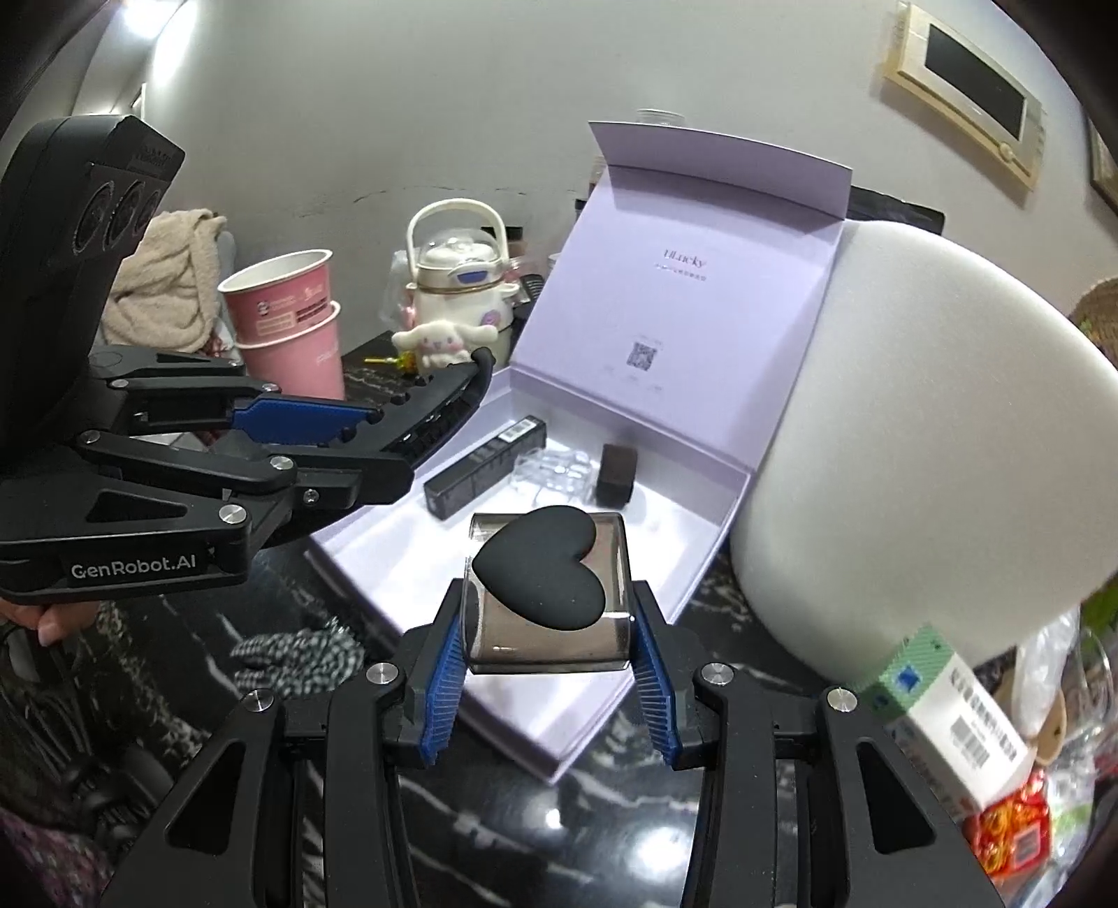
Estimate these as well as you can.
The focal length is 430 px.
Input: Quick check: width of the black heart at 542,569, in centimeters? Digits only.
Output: 2.6
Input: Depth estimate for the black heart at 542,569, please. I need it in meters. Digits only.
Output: 0.101
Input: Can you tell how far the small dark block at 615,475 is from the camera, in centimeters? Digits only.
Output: 29.8
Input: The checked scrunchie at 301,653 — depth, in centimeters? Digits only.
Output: 17.4
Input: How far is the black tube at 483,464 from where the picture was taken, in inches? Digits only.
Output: 12.2
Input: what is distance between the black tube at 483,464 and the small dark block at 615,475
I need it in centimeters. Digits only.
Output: 9.6
